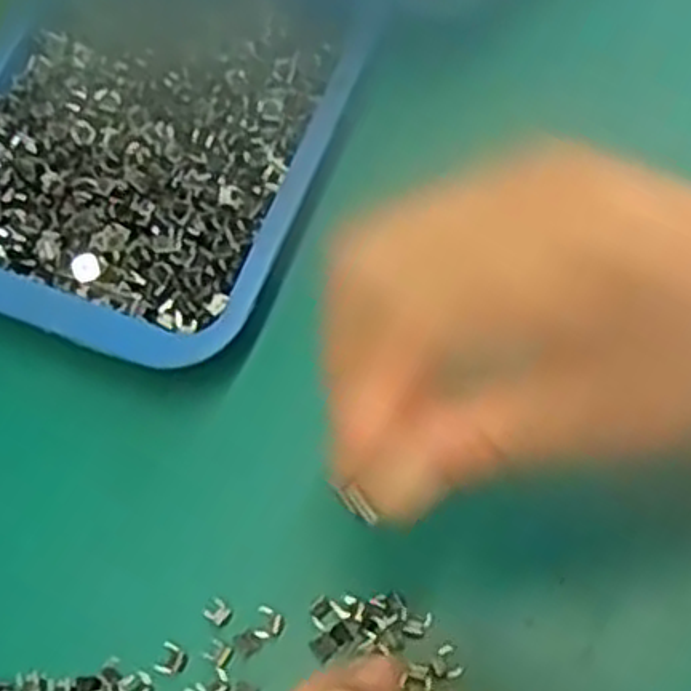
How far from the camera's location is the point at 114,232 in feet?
1.08

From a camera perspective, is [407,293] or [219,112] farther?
[219,112]

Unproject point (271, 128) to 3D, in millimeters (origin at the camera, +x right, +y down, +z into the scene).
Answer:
(-23, -68, 346)

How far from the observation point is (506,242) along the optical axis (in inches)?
7.83

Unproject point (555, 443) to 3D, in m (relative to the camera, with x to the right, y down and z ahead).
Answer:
(0.045, 0.021, 0.224)

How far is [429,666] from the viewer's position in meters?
0.29

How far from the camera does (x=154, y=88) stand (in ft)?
1.14

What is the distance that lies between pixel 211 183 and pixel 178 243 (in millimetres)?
22

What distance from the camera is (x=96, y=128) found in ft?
1.12

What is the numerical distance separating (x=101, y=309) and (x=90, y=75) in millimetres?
80

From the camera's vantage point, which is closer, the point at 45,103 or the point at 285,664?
the point at 285,664

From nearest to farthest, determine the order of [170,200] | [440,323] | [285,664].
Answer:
[440,323] → [285,664] → [170,200]

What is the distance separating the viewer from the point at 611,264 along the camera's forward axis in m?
0.20

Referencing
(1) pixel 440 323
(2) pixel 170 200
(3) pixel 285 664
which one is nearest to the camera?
(1) pixel 440 323

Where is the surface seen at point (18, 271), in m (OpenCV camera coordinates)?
(-0.100, -0.022, 0.331)

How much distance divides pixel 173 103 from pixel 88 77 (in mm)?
30

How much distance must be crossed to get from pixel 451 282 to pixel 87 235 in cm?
16.4

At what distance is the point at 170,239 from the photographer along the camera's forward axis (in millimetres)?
330

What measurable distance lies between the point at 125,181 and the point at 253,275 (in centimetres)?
5.1

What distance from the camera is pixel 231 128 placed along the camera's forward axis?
1.127 ft

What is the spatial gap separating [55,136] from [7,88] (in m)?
0.03

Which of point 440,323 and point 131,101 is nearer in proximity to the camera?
point 440,323

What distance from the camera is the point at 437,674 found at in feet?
0.94
